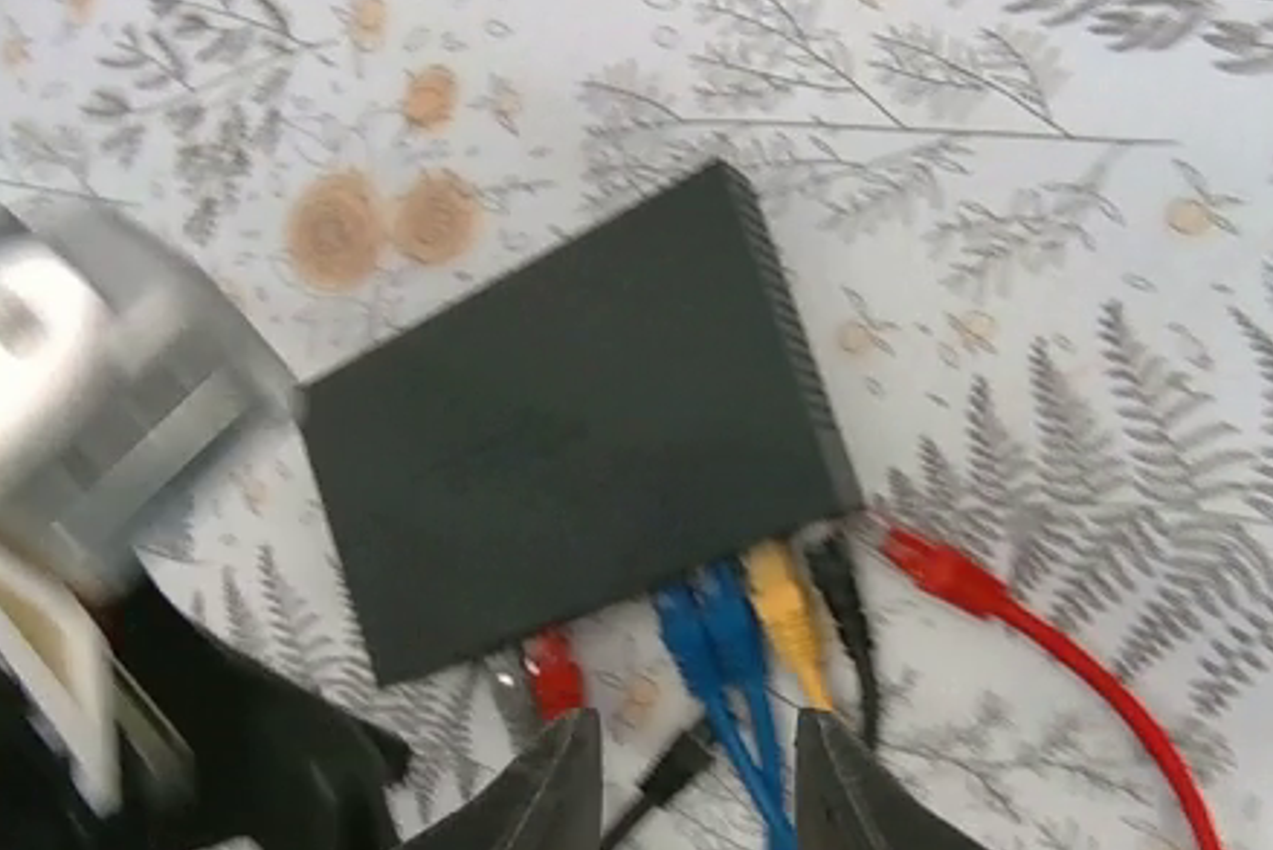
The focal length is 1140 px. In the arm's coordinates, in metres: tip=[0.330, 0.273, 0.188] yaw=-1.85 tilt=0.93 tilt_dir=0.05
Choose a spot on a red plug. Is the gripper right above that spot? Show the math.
Red plug: pixel (946, 572)
Going straight down, the gripper lands at: (958, 657)
Offset right in the image ~ -0.001 m
Offset up in the image ~ 0.023 m
Image right, in the arm's axes = (cos(yaw), sin(yaw)) = (cos(-1.85), sin(-1.85)) = (-0.276, -0.961)
Image up, in the arm's axes = (-sin(yaw), cos(yaw)) = (0.961, -0.276)
Move = offset right * image right + offset up * image up = -0.001 * (-0.276, -0.961) + 0.023 * (0.961, -0.276) = (0.022, -0.005) m
Target = tip + move = (0.330, 0.273) + (0.022, -0.005) = (0.352, 0.268) m
Distance to move = sqrt(0.022**2 + (-0.005)**2) = 0.023 m
Lined up (within 0.02 m)? 0.023 >= 0.02, so no
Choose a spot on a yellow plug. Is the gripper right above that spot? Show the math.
Yellow plug: pixel (778, 596)
Going straight down, the gripper lands at: (958, 657)
Offset right in the image ~ -0.044 m
Offset up in the image ~ 0.016 m
Image right, in the arm's axes = (cos(yaw), sin(yaw)) = (cos(-1.85), sin(-1.85)) = (-0.276, -0.961)
Image up, in the arm's axes = (-sin(yaw), cos(yaw)) = (0.961, -0.276)
Move = offset right * image right + offset up * image up = -0.044 * (-0.276, -0.961) + 0.016 * (0.961, -0.276) = (0.028, 0.038) m
Target = tip + move = (0.330, 0.273) + (0.028, 0.038) = (0.358, 0.311) m
Distance to move = sqrt(0.028**2 + 0.038**2) = 0.047 m
Lined up (within 0.02 m)? 0.047 >= 0.02, so no
